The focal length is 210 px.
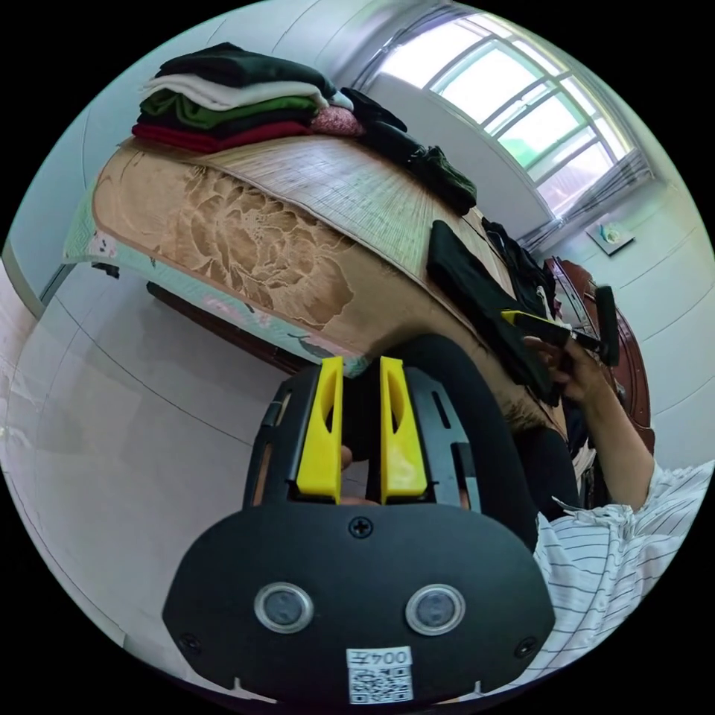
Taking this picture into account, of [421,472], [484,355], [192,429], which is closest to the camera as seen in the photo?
[421,472]

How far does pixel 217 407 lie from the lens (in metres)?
0.569

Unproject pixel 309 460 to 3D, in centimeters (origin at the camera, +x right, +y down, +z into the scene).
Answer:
(-1.8, 3.4, 6.8)

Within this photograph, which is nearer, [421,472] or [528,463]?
[421,472]

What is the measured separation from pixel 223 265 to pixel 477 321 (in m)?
0.431

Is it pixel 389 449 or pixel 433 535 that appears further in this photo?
pixel 389 449

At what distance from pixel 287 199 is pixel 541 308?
1086 mm

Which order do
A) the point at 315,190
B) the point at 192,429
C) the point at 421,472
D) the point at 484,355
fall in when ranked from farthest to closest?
1. the point at 192,429
2. the point at 484,355
3. the point at 315,190
4. the point at 421,472

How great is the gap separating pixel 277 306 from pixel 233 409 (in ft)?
1.522

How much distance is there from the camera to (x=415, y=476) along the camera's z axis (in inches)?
2.53

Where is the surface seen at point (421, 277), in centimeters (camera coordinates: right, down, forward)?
(9.4, -13.4, 29.9)

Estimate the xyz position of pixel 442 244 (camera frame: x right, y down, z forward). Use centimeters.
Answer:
(15.6, -22.9, 34.6)

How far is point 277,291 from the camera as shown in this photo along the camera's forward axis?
0.289 metres

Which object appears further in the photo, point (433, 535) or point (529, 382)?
point (529, 382)

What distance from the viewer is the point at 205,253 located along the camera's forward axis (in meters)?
0.244

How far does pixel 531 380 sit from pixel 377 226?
0.453m

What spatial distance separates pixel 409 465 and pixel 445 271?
31.7 centimetres

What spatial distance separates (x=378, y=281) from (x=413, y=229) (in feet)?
0.667

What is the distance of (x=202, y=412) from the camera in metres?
0.540

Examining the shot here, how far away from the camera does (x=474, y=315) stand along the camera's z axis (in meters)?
0.333

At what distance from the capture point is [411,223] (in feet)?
1.266

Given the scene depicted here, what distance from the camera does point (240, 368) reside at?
25.73 inches

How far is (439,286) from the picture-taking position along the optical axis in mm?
316
